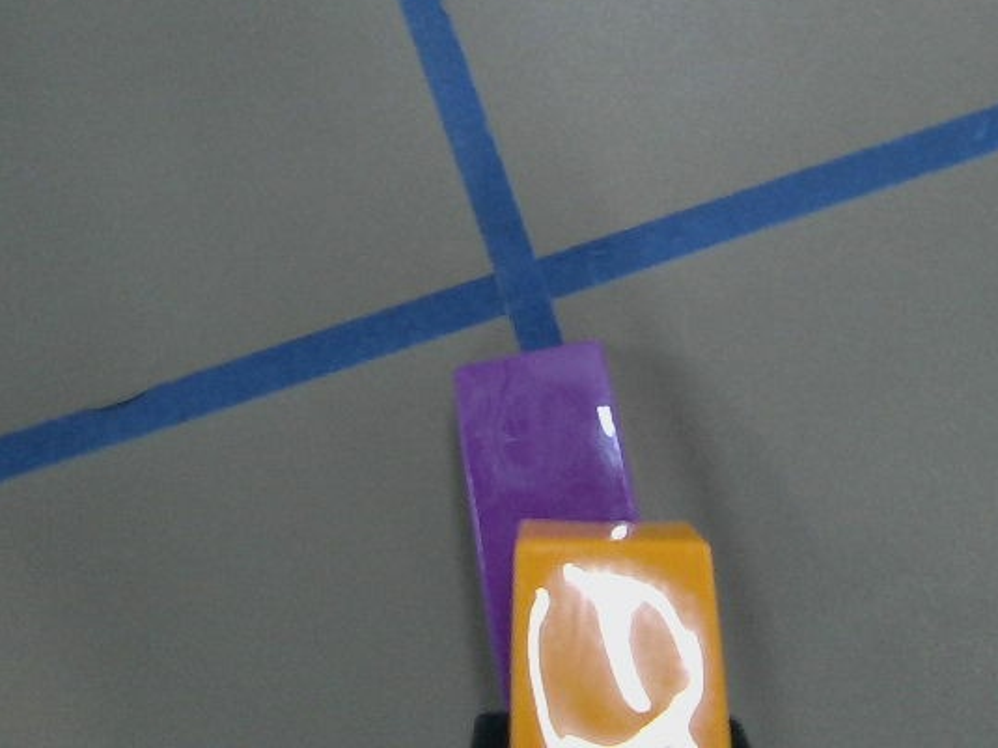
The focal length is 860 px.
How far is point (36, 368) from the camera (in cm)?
19.8
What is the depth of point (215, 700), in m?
0.19
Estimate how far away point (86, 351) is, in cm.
19.8
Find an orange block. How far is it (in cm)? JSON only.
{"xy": [616, 650], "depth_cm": 13.2}
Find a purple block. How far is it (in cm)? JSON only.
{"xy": [541, 439], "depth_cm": 17.2}
